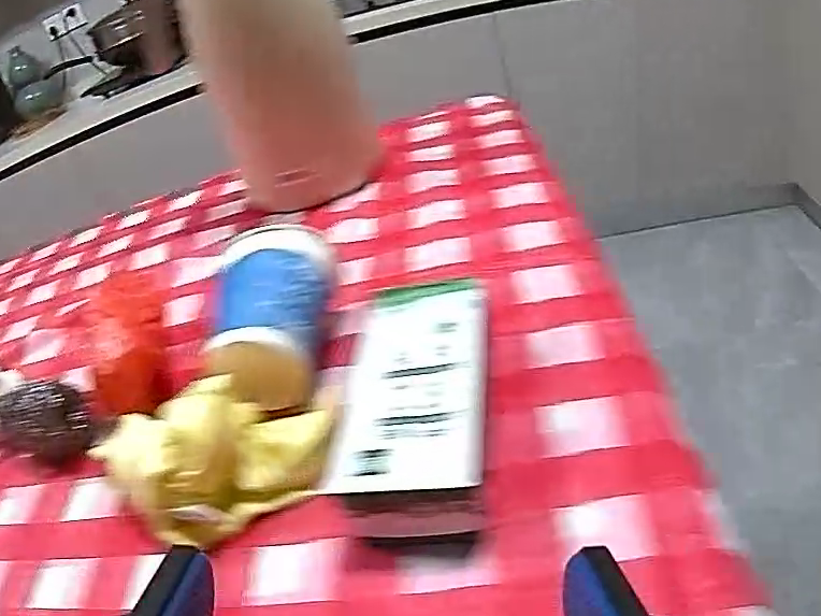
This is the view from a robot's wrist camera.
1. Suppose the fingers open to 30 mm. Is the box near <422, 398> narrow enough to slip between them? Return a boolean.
False
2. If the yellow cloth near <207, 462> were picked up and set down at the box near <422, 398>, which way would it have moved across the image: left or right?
right
